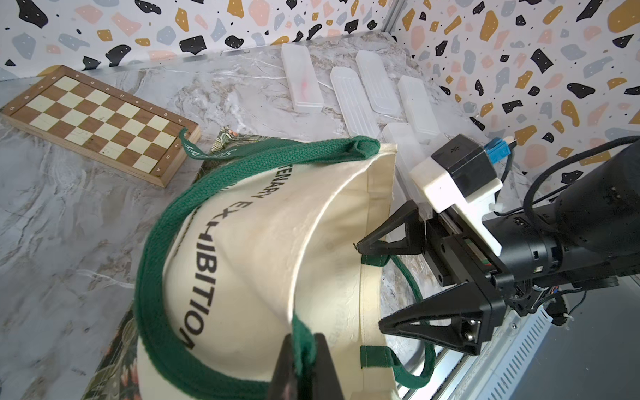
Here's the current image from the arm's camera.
depth from camera for the point at (51,292)
(A) 18.3 cm (B) 27.4 cm
Answer: B
depth from camera for the point at (172,123)
(A) 124.5 cm (B) 70.8 cm (C) 40.3 cm
Answer: C
depth from camera for the point at (275,164)
(A) 9.2 cm (B) 16.5 cm
Answer: B
depth from camera for the point at (333,14)
(A) 27.2 cm (B) 44.1 cm (C) 16.7 cm (D) 71.7 cm
Answer: D
depth from camera for the point at (233,103)
(A) 8.3 cm (B) 15.2 cm (C) 27.7 cm (D) 50.6 cm
Answer: D
depth from camera for the point at (439,110)
(A) 17.0 cm (B) 35.0 cm (C) 72.2 cm
Answer: C
At what distance from the camera does the point at (327,31) appear?
(A) 735.1 cm (B) 343.7 cm (C) 160.7 cm (D) 75.1 cm
Answer: D
Judging from the image, how far is the point at (439,110) from the point at (172,123)?
(A) 268.7 cm (B) 531.0 cm (C) 68.8 cm (D) 136.0 cm
Answer: C
